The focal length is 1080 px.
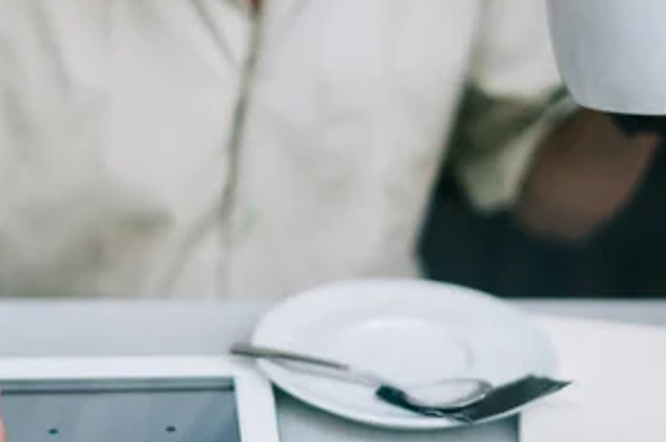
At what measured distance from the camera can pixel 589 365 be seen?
0.60 metres

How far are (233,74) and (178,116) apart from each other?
6cm

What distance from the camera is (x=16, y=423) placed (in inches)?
18.6

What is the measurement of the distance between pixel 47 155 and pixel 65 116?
0.04 metres

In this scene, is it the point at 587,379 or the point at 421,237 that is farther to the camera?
the point at 421,237

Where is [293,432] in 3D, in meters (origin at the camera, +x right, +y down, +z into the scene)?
(-0.02, 0.10, 0.54)

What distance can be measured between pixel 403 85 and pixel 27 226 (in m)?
0.34

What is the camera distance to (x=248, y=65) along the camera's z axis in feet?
2.89

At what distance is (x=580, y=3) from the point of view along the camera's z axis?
1.46 ft

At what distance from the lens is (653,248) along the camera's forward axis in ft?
4.34

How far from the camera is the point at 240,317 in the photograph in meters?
0.67

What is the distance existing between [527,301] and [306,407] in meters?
0.23

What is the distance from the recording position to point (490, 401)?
21.4 inches

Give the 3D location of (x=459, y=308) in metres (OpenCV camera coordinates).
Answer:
(0.07, 0.05, 0.65)

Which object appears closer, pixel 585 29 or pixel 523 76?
pixel 585 29

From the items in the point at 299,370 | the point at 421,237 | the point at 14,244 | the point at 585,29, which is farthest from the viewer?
the point at 421,237

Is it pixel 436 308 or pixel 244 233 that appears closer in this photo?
pixel 436 308

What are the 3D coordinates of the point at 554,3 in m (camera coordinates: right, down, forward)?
(0.09, -0.09, 0.46)

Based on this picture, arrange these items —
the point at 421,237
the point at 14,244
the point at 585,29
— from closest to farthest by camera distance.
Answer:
the point at 585,29 < the point at 14,244 < the point at 421,237

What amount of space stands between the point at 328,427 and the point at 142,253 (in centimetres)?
39

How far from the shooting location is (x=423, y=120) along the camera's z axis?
956 millimetres

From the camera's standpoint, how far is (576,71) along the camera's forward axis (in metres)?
0.47

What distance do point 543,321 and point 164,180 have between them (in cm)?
36
